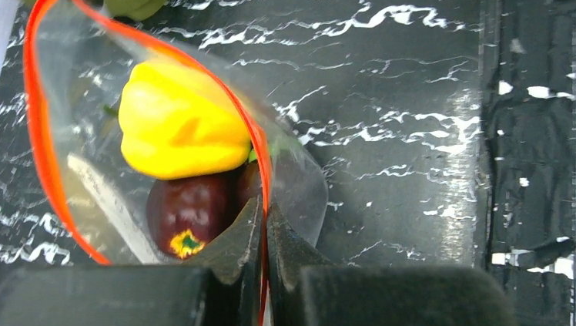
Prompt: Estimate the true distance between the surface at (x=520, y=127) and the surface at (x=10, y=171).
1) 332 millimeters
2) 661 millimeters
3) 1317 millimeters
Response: 2

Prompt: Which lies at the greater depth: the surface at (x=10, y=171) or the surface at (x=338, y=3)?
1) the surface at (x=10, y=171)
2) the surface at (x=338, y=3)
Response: 1

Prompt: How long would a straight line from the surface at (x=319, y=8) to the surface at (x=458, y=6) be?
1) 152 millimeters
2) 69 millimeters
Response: 1

